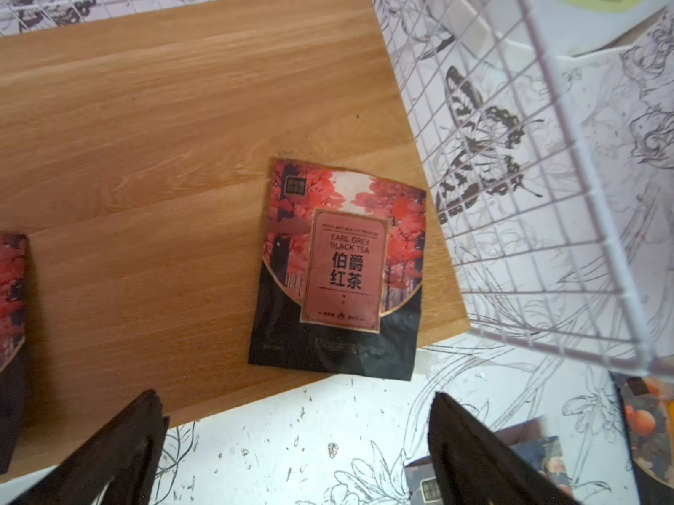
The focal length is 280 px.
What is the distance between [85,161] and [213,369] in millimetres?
109

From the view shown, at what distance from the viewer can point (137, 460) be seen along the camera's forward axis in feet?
0.246

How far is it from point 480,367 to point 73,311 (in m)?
0.196

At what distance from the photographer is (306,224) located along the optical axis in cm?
13.0

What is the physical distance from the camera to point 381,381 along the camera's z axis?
14.7cm

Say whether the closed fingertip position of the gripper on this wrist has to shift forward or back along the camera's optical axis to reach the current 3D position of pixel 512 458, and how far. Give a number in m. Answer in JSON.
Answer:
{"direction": "back", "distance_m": 0.022}

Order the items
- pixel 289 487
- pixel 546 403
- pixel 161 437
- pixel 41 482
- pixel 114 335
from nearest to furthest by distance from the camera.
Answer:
pixel 41 482 < pixel 161 437 < pixel 114 335 < pixel 289 487 < pixel 546 403

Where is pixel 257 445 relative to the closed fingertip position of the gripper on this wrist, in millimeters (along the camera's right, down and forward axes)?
(-24, 37, 36)

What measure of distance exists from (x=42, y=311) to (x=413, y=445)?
0.594 ft

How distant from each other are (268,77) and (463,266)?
13.7cm

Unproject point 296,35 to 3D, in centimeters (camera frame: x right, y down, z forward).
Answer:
(-2.2, -10.9, 14.8)

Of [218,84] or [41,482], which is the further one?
[218,84]

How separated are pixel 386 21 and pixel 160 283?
17.8 centimetres

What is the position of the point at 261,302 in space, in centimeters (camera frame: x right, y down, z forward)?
(-3.5, 2.1, 12.5)

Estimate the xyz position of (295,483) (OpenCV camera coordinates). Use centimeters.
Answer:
(-2.1, 10.2, 13.4)

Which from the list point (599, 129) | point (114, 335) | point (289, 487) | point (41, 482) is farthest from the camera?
point (599, 129)

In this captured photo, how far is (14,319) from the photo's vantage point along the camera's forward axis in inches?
3.87

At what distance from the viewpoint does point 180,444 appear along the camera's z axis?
0.123m

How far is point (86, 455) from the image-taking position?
6.0 centimetres

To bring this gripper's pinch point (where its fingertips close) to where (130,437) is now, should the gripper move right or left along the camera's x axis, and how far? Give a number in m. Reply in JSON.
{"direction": "left", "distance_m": 0.042}

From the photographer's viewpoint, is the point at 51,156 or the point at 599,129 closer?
the point at 51,156

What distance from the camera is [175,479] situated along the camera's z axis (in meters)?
0.121

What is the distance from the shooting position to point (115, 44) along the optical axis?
0.126 m

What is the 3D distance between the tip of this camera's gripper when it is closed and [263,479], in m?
0.066

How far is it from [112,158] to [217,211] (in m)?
0.055

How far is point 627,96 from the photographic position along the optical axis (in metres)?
0.198

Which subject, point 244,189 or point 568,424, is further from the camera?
point 568,424
